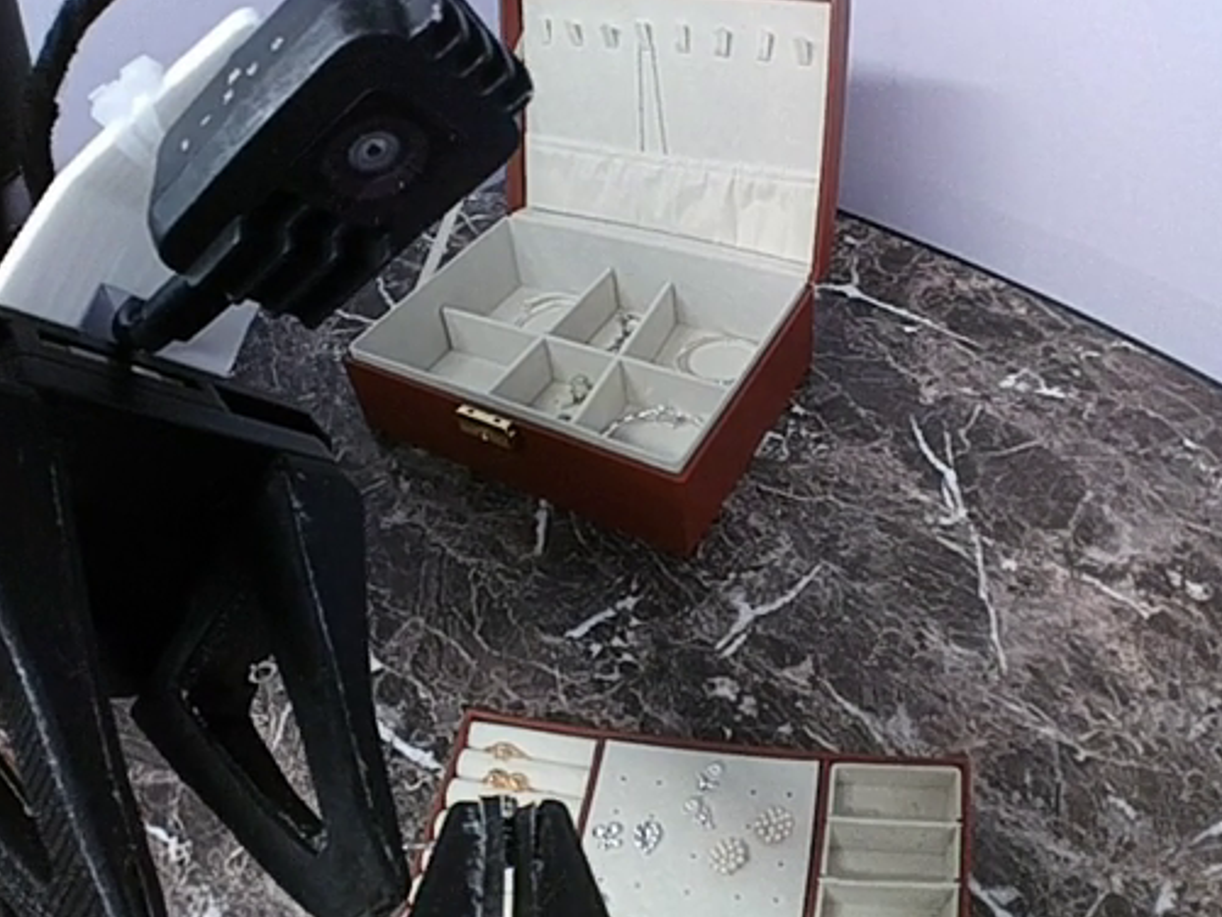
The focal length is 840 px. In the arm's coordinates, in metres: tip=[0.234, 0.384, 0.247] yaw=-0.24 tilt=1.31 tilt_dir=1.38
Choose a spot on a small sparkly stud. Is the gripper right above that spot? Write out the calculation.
Small sparkly stud: pixel (730, 854)
Spot straight below the gripper: below the picture
Error right in the picture ~ 0.046 m
Error up in the picture ~ 0.063 m
Picture right, in the arm's axes = (cos(yaw), sin(yaw)) = (cos(-0.24), sin(-0.24)) = (0.971, -0.238)
Picture up, in the arm's axes = (-sin(yaw), cos(yaw)) = (0.238, 0.971)
Move = error right * picture right + error up * picture up = 0.046 * (0.971, -0.238) + 0.063 * (0.238, 0.971) = (0.060, 0.050) m
Goal = tip + move = (0.234, 0.384) + (0.060, 0.050) = (0.294, 0.434) m
Length of the move = sqrt(0.060**2 + 0.050**2) = 0.078 m
Lined up (within 0.02 m)? 0.078 >= 0.02, so no
